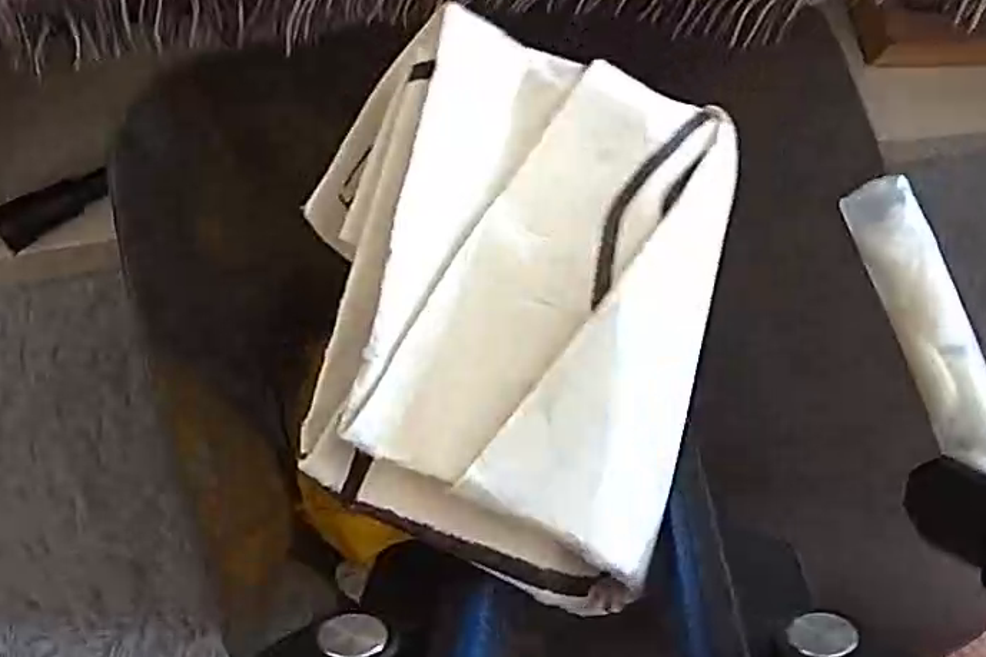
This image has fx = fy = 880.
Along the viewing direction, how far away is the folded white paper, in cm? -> Close to 9.0 cm.
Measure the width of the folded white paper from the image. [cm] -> About 3.7 cm across.
